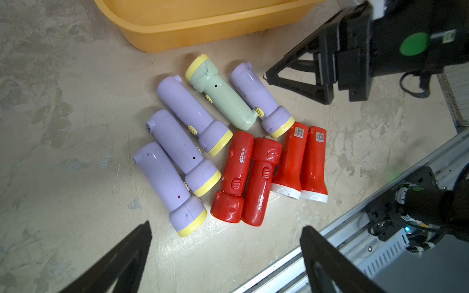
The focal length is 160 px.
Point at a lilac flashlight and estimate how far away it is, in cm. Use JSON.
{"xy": [188, 212], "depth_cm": 20.5}
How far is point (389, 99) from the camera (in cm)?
36.2
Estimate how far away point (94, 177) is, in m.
0.221
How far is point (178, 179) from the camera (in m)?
0.214
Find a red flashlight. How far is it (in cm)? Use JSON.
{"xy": [267, 149], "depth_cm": 24.0}
